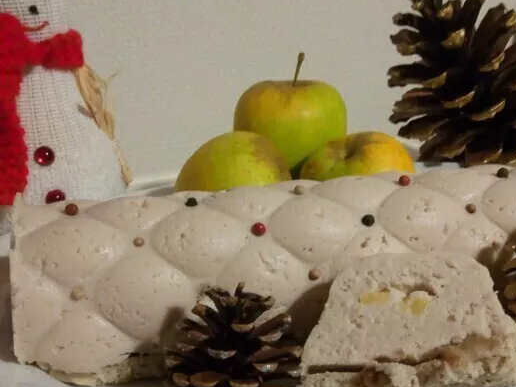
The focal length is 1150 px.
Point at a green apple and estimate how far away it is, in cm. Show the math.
Pixel: (293, 115)
Opposite edges: (235, 108), (345, 122)
Size in pixels = √((345 - 235)² + (122 - 108)²) = 111 px
True size ≈ 5.7 cm
Depth = focal length · true size / size in pixels = 1150 · 5.7 / 111 = 59.1 cm
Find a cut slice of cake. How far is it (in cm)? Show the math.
Pixel: (409, 333)
Opposite edges: (303, 355), (509, 317)
Size in pixels = √((509 - 303)² + (355 - 317)²) = 209 px
True size ≈ 8.1 cm
Depth = focal length · true size / size in pixels = 1150 · 8.1 / 209 = 44.6 cm
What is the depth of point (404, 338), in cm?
44.7
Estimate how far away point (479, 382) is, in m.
0.442
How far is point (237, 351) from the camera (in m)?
0.443
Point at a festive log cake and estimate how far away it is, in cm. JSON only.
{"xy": [254, 243], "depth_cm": 47.9}
